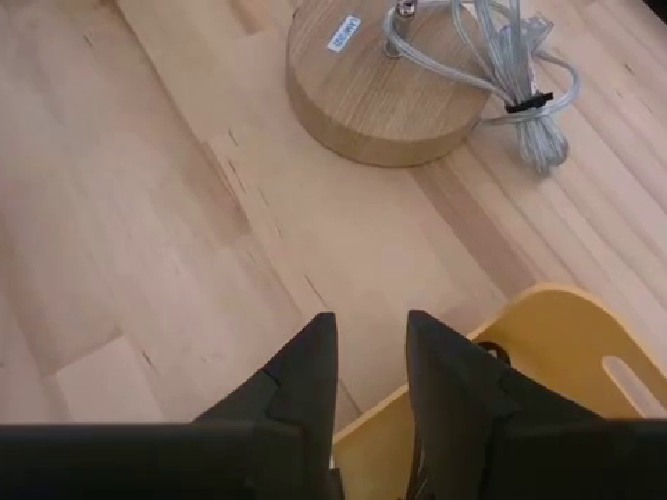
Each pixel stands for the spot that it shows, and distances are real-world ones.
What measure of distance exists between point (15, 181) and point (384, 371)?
25.5cm

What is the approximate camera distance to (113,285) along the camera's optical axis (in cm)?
26.3

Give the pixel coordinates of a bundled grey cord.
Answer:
[519, 84]

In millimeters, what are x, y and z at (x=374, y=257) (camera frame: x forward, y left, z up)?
(283, -26, -5)

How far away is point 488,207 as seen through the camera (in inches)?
11.93

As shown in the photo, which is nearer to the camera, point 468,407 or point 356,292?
point 468,407

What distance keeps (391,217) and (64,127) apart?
0.223 m

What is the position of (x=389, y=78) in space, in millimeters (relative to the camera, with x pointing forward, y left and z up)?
(288, -36, 110)

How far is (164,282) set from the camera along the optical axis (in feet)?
0.873

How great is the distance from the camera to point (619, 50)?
14.30 inches

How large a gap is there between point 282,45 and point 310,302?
0.638 feet

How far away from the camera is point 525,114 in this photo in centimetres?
28.7

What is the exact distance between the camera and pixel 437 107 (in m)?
0.285

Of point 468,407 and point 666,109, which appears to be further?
point 666,109

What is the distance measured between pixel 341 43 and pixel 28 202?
0.221 metres

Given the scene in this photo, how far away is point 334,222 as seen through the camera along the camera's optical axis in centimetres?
28.9

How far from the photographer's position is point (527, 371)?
0.258 meters

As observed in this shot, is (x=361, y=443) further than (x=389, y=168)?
No
